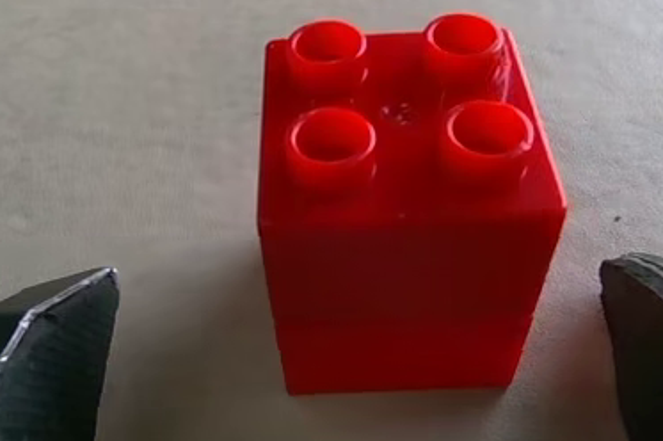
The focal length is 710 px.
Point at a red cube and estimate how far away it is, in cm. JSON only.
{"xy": [407, 207], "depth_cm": 7.5}
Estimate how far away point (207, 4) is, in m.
0.16
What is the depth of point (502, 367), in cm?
9.3
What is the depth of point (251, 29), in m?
0.15
